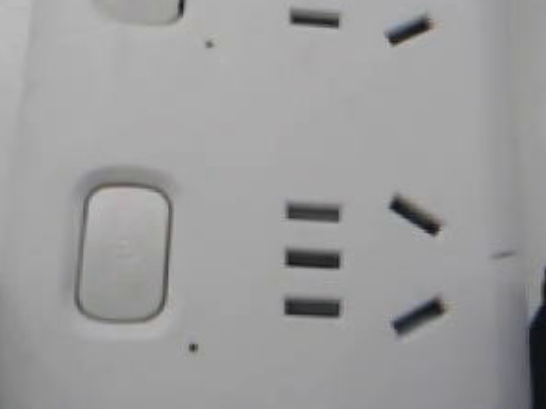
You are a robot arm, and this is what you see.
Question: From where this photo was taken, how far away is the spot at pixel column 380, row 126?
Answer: approximately 125 millimetres

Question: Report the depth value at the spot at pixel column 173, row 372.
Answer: approximately 114 millimetres

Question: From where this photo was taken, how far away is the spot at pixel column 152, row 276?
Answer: approximately 116 millimetres

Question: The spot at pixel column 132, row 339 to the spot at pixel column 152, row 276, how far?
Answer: approximately 8 millimetres

